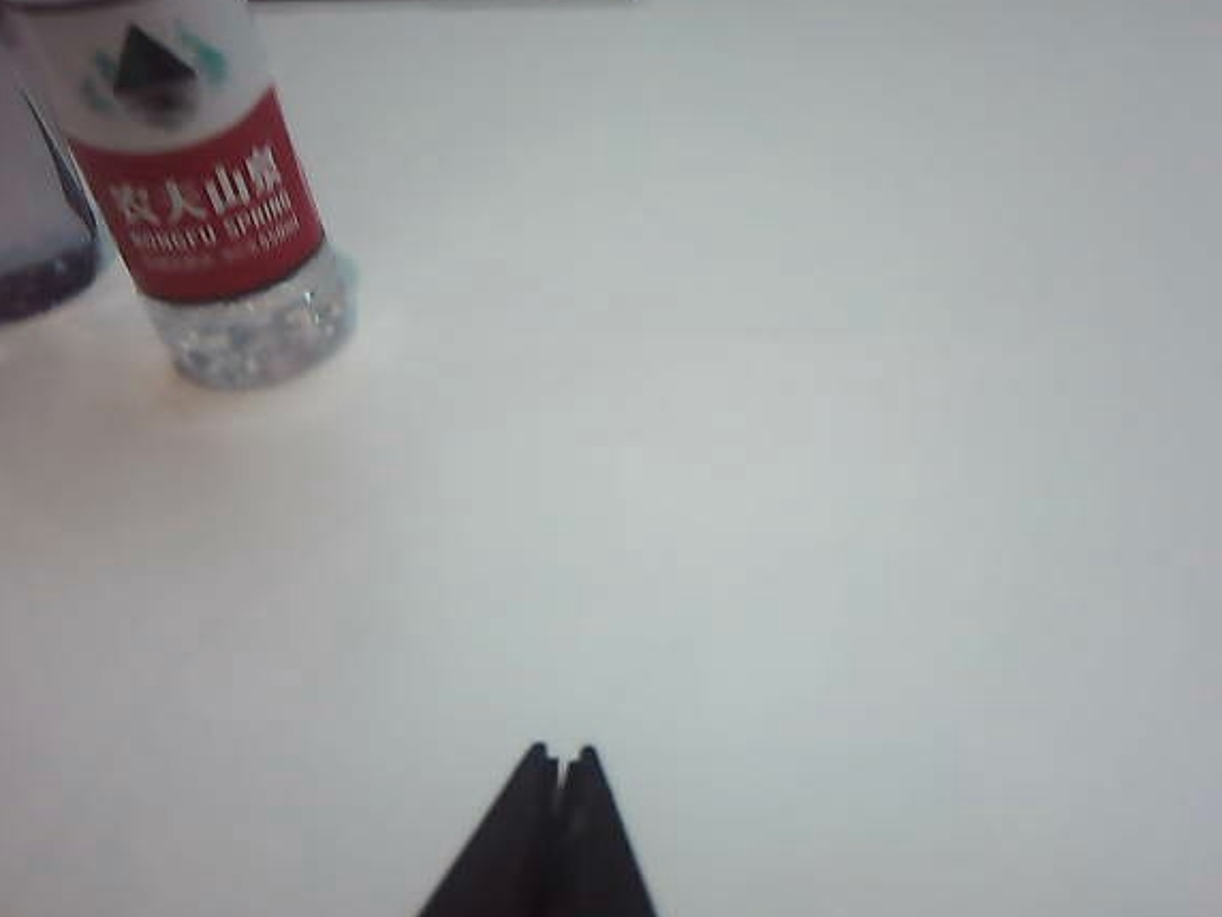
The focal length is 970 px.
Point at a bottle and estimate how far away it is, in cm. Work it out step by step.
Position in the image: (197, 165)
Opposite edges: (75, 159), (275, 89)
Size in the image = sqrt((275 - 75)**2 + (159 - 89)**2) = 212 px
Real size ~ 5.9 cm
Depth = focal length * real size / size in the image = 970 * 5.9 / 212 = 27.0 cm
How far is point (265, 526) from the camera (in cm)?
28.2
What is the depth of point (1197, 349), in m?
0.306
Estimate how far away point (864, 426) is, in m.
0.292
